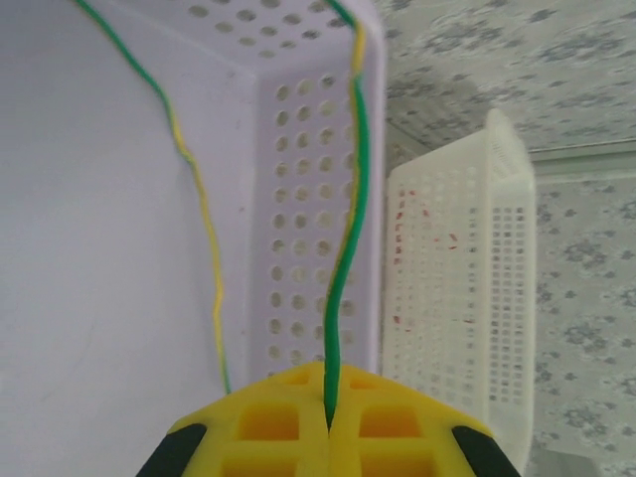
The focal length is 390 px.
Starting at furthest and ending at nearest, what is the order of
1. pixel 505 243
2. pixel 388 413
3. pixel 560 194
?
pixel 560 194 → pixel 505 243 → pixel 388 413

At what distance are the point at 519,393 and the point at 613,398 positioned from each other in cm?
15.0

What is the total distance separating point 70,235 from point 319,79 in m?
0.143

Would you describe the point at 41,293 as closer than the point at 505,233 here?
Yes

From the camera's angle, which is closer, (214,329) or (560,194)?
(214,329)

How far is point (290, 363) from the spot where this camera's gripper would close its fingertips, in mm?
144

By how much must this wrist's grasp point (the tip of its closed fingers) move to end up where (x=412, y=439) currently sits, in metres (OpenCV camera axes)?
(0.012, -0.004, -0.034)

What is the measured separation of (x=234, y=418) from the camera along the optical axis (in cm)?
6.6

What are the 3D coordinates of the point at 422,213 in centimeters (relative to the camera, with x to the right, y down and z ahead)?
(8.7, -2.3, 34.1)

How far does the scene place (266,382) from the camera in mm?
80

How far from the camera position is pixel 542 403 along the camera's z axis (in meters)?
0.563

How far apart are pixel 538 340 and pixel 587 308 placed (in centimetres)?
8.1

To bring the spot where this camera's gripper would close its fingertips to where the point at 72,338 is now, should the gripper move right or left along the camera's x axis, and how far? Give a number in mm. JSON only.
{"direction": "left", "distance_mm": 99}

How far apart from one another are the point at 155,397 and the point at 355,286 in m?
0.110

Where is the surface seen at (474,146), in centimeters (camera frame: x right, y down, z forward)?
(11.9, -7.2, 30.4)

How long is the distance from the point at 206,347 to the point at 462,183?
0.223m

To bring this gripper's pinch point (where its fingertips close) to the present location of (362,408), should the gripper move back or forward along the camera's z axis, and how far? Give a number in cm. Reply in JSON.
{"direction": "back", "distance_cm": 2.3}

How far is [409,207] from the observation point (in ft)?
1.158

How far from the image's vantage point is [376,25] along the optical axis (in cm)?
19.7

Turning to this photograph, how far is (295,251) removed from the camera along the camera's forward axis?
22.6 cm

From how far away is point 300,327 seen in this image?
0.226 m

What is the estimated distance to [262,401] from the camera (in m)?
0.072

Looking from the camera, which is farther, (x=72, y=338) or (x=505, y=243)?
(x=505, y=243)

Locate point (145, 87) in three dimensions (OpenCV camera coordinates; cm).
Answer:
(-8.0, -6.8, 17.4)

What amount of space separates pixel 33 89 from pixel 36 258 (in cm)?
6.1

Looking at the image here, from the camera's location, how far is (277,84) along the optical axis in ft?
0.742

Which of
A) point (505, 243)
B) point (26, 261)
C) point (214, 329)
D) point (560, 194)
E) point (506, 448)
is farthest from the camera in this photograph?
point (560, 194)
